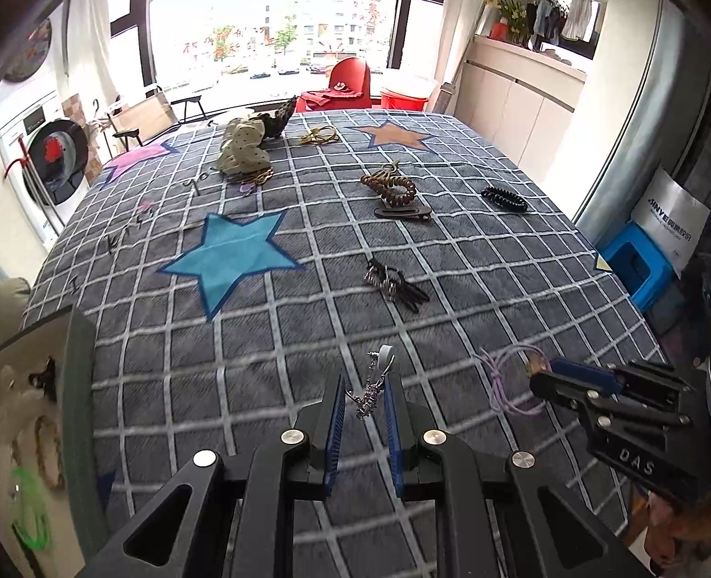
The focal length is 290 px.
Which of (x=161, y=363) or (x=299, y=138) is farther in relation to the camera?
(x=299, y=138)

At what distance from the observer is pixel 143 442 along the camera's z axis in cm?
13.0

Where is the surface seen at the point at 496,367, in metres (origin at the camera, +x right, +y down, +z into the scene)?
(0.101, 0.055, 0.183)

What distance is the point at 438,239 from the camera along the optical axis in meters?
0.263

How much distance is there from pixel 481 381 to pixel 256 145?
345mm

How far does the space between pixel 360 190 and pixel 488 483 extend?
0.297 metres

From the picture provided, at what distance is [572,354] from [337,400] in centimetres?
21.5

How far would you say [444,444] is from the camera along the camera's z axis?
0.073 metres

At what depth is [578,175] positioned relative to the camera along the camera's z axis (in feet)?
2.997

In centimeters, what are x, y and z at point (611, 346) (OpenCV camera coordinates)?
(25.5, 5.2, 19.8)

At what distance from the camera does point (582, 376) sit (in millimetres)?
141

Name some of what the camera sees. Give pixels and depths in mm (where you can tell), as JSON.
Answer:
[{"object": "gold chain", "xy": [320, 137]}, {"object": "jewelry board", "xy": [31, 432]}, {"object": "blue stool", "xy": [640, 269]}, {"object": "black coil tie", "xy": [504, 199]}, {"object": "dark clip", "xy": [404, 213], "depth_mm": 279}, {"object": "grey checked cloth", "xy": [315, 278], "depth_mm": 222}]

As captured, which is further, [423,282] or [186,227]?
[186,227]

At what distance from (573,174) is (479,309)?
49.56 inches

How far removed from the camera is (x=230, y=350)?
0.179 meters

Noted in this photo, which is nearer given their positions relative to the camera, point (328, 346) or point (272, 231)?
point (328, 346)

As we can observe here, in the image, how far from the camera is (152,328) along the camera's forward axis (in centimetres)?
18.3

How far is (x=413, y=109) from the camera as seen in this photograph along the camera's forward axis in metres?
1.637
